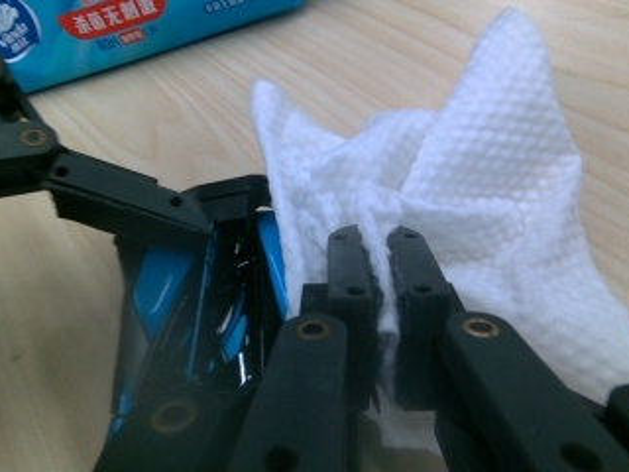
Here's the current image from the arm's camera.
Prompt: Need to know if the car located at (215, 303) is further from the camera than the blue wipes pack located at (116, 30). (Y/N)
Response: N

Prompt: Check: the crumpled white wipe located at (498, 197) nearer than 6 in to camera? (Y/N)
Response: Y

Prompt: how far is the spot at pixel (113, 256) from the car located at (215, 303) in real life
No need to be exact.
Response: approx. 4 in

Prompt: How far away does the spot at pixel (113, 158) sit from the point where this was shot? No need to be exact.
Response: approx. 8 in

Prompt: Need depth of the spot at pixel (325, 380) from the camera. No need to be exact.
Response: approx. 2 in

Prompt: So how far away from us is the spot at pixel (179, 225) in this picture? No need to be exact.
Response: approx. 4 in

